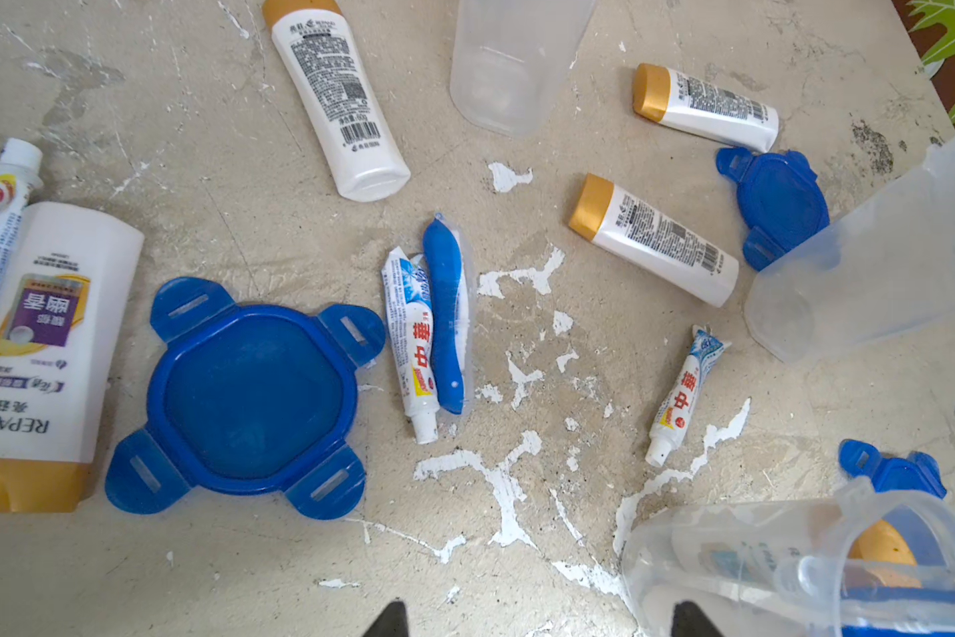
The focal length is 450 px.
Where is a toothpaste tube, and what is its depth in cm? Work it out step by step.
Pixel: (672, 420)
Endpoints: (649, 464), (712, 335)
Span in the image = sqrt((712 - 649)**2 + (464 - 335)**2) = 144 px
Physical span ~ 9.2 cm
Depth = focal length * physical span / span in the image = 450 * 9.2 / 144 = 28.8 cm
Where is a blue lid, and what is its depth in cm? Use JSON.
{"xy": [253, 387], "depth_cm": 21.5}
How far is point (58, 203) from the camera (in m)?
0.211
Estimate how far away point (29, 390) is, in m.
0.173
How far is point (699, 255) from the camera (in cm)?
29.7
